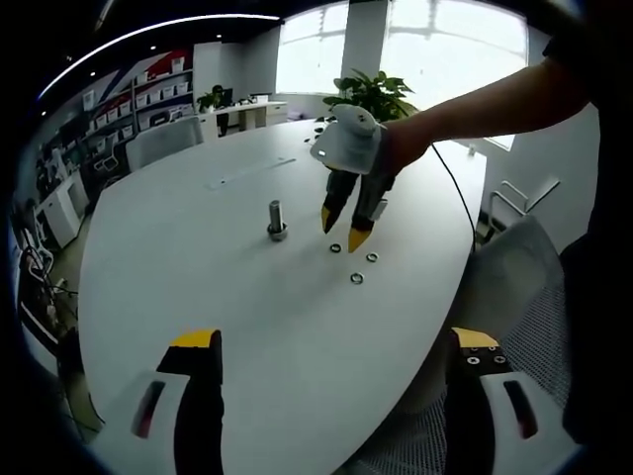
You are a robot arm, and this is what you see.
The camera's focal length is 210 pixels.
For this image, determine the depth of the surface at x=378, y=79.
68.2 centimeters
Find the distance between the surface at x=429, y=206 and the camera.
48.0 centimeters
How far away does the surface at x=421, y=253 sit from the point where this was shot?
34.6 centimeters
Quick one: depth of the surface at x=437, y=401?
15.7 centimeters
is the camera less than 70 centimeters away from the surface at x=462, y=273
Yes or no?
Yes
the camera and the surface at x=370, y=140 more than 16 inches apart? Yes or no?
No
